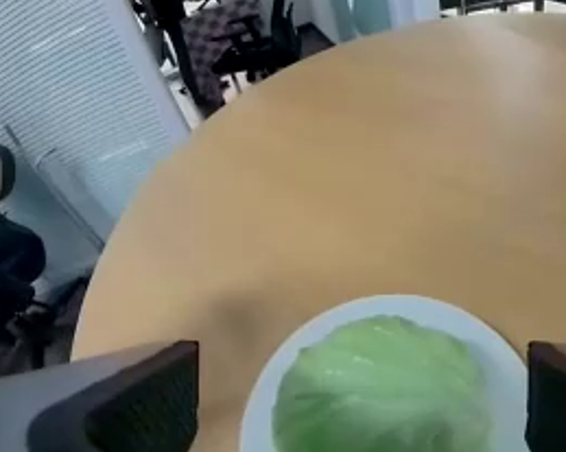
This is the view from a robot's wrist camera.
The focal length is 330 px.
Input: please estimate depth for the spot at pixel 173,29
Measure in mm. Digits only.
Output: 2409
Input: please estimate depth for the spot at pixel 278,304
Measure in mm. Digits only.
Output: 233
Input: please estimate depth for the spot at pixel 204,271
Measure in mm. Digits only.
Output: 286
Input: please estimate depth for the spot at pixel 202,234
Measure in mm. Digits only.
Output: 323
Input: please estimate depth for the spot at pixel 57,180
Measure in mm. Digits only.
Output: 1275
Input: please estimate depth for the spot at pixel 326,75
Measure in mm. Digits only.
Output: 514
